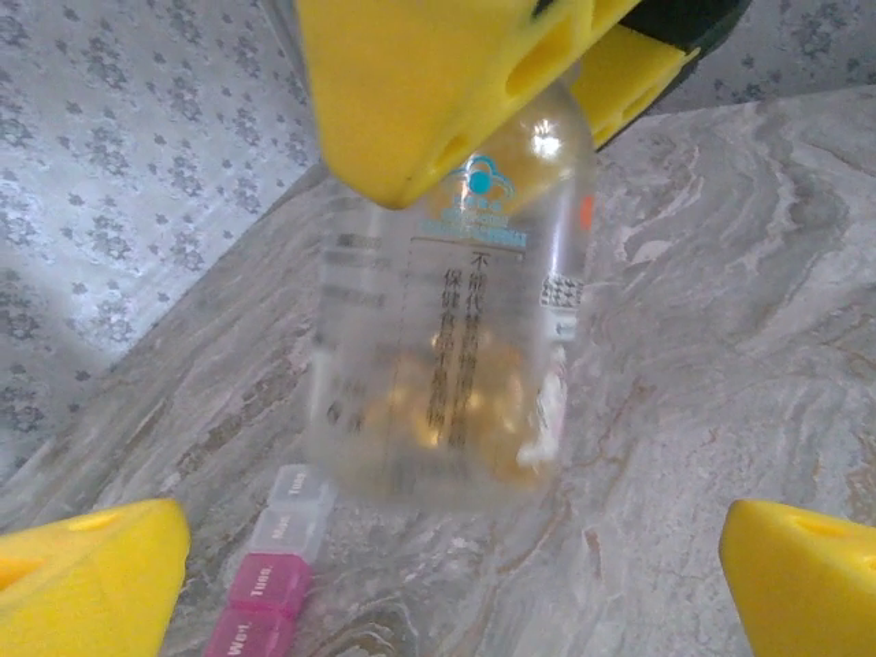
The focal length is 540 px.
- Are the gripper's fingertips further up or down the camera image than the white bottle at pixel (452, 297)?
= down
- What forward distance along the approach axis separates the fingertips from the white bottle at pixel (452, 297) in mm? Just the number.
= 20
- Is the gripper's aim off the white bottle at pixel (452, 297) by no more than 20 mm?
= no
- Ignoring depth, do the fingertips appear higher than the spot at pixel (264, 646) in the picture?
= yes
